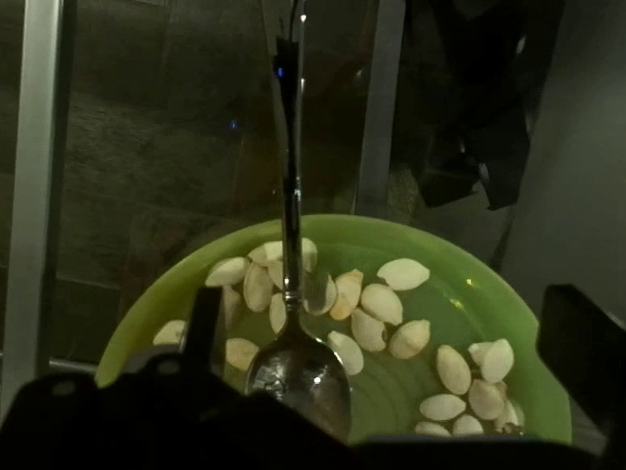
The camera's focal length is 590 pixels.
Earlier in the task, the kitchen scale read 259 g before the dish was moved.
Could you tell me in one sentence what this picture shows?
A shiny metal spoon rests in a round green dish scattered with pale, flat seeds, with dark gripper parts in the foreground and a dim background.
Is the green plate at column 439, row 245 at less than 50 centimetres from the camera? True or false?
true
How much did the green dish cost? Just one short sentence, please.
I can't tell the dish's price from a photo.
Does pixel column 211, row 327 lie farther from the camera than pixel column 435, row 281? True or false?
false
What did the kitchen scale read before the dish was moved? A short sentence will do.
The scale read 259 g.
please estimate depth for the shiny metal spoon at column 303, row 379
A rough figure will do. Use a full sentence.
Seen from the camera, the shiny metal spoon at column 303, row 379 lies at a depth of 21 centimetres.
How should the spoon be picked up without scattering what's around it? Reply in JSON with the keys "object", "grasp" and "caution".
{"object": "spoon", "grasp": "close the gripper gently on the handle, above the rim of the dish", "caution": "lift slowly and straight up so the pale seeds aren't flicked out"}
